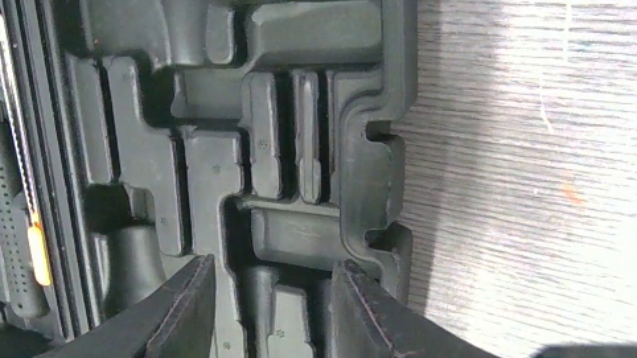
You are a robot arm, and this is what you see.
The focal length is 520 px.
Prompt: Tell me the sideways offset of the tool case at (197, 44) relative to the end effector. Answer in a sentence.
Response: The sideways correction needed to align the end effector with the tool case is 2.8 centimetres to the left.

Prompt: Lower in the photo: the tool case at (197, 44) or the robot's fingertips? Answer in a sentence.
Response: In the photo, the robot's fingertips appear lower than the tool case at (197, 44).

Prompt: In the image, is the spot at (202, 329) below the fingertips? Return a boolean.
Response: True.

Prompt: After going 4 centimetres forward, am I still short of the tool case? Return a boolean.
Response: True

